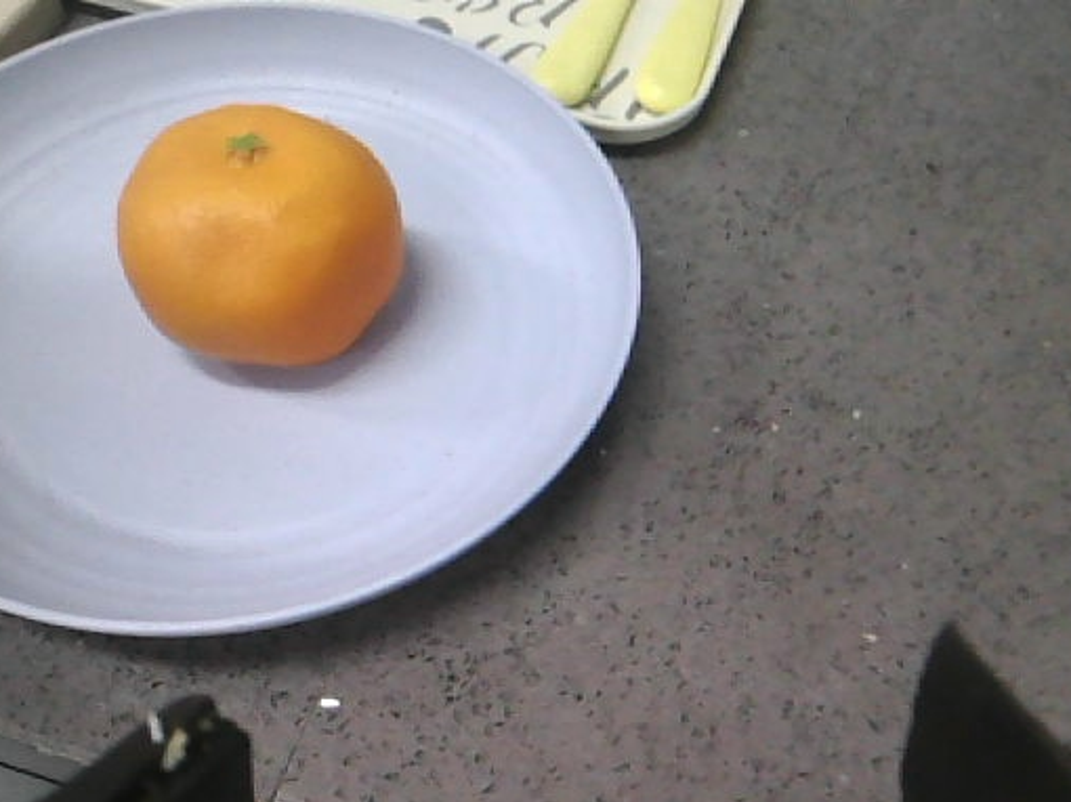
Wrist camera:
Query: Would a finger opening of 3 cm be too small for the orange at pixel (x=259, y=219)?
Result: yes
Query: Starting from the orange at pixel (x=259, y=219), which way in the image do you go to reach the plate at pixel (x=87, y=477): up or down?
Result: down
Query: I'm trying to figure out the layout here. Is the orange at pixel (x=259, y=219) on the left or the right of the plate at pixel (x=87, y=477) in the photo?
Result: right
